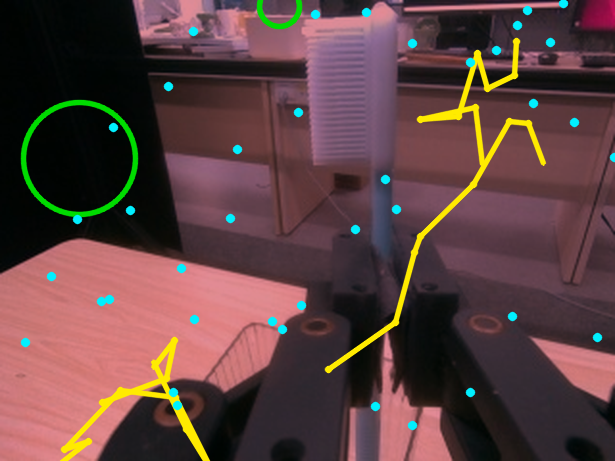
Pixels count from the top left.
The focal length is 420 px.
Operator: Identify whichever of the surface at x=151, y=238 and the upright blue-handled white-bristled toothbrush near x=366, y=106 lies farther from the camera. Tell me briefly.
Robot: The surface at x=151, y=238 is farther.
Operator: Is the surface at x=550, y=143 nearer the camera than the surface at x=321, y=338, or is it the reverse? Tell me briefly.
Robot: It's the surface at x=321, y=338.
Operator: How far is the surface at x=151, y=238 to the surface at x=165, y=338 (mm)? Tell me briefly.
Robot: Around 1237 mm.
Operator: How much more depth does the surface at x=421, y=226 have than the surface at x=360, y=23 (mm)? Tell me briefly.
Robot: The surface at x=421, y=226 sits 1928 mm further back.
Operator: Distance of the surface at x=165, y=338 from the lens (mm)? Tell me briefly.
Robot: It's 417 mm away.
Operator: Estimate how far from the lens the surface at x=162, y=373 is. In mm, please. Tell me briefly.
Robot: It's about 377 mm away.
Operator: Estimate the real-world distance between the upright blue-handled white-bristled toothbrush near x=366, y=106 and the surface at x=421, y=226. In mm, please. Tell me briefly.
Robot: Estimated: 2002 mm.
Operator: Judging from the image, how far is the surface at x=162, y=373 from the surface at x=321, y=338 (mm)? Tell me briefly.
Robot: The distance is about 353 mm.
